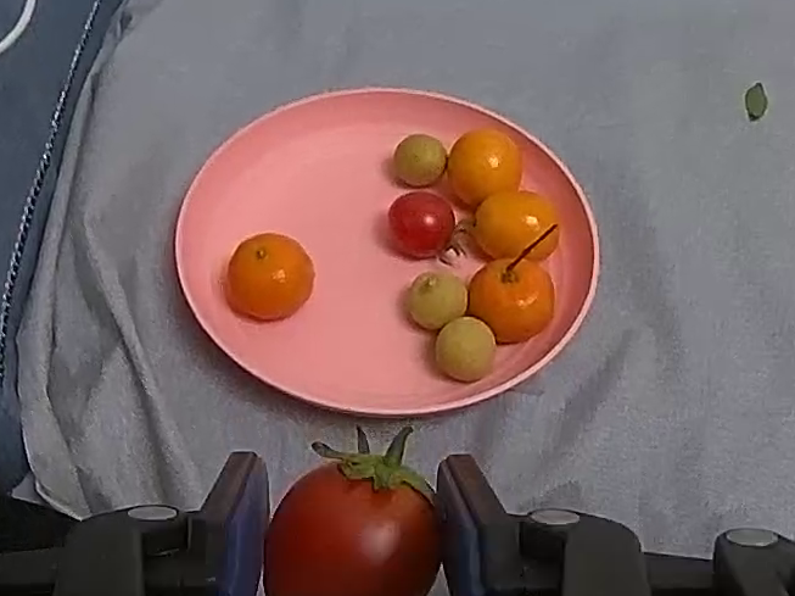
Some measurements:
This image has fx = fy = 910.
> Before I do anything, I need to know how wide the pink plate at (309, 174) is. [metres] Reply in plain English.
Close to 0.198 m.
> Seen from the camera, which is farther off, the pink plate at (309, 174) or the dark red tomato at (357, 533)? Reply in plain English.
The pink plate is further.
